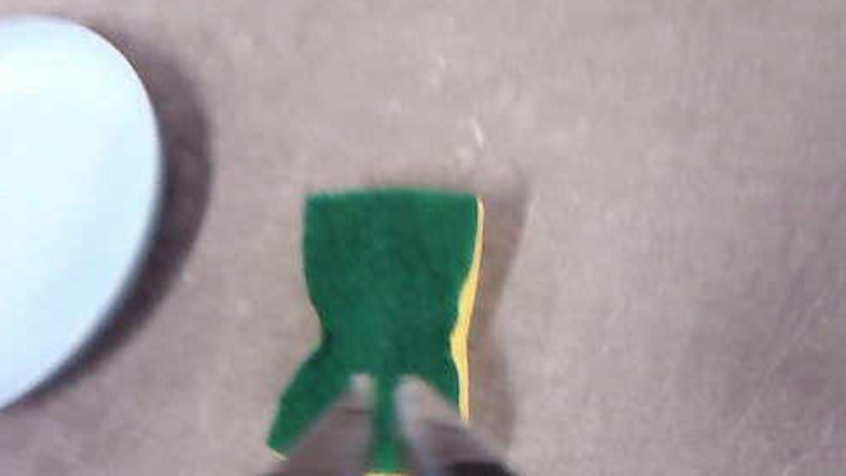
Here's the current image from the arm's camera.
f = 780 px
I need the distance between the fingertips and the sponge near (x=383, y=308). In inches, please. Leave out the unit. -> 5.5
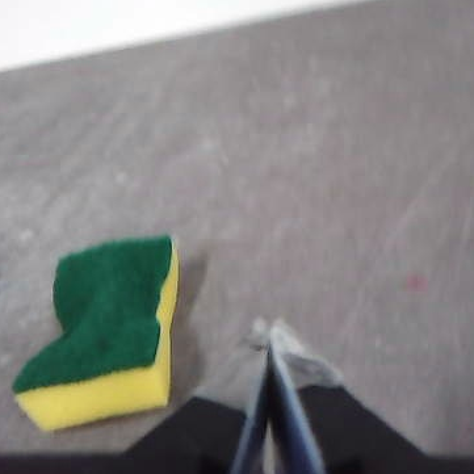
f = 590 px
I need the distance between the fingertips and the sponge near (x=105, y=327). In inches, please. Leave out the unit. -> 6.6
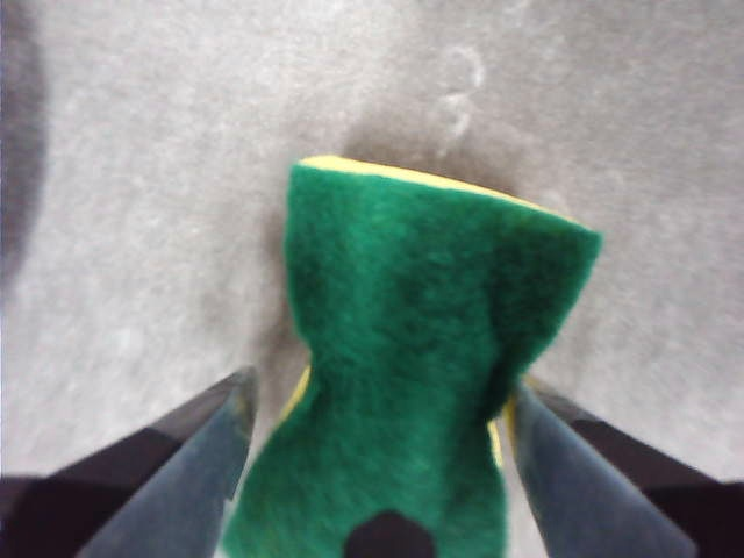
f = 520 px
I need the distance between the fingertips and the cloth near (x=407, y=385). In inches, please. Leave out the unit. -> 0.8
